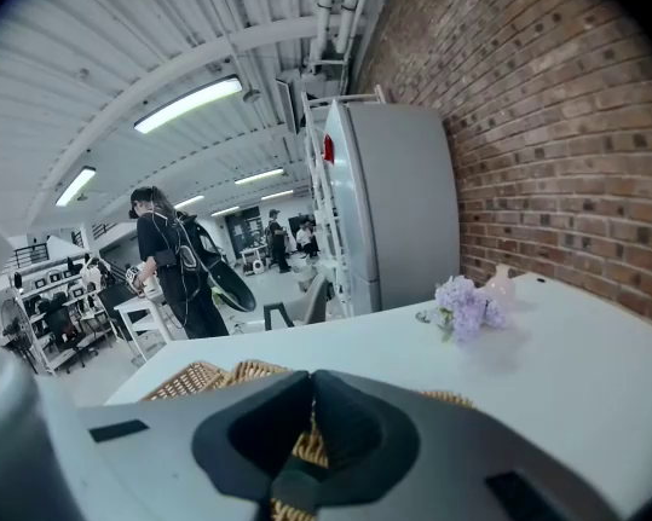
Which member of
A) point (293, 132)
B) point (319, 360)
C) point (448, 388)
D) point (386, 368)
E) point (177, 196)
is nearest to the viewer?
point (448, 388)

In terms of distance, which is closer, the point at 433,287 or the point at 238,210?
the point at 433,287

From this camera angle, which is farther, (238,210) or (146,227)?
(238,210)

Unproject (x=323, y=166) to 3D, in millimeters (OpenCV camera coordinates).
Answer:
(-11, -670, 1239)

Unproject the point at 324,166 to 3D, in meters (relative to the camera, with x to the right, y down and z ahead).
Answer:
(-0.003, -0.673, 1.245)

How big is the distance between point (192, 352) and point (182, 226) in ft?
3.035

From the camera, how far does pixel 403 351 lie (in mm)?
292

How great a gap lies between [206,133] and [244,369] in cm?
355.0

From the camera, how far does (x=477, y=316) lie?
0.764 ft

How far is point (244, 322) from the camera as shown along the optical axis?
219.2 cm

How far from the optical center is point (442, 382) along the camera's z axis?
0.676 feet

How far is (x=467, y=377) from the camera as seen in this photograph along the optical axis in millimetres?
198

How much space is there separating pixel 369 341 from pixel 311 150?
2095 mm

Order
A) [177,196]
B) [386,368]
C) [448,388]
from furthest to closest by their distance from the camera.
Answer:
[177,196] > [386,368] > [448,388]

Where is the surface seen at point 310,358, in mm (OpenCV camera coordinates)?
(-28, 187, 318)

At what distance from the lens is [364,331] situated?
14.77 inches

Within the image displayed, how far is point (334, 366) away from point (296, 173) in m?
4.455

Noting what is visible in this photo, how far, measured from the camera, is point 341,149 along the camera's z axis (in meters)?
0.796

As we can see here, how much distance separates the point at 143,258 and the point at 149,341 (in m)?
2.164

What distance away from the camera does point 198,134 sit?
7.430 ft

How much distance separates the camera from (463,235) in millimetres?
903

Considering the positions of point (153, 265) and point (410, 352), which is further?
point (153, 265)

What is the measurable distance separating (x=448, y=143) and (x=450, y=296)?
0.961m
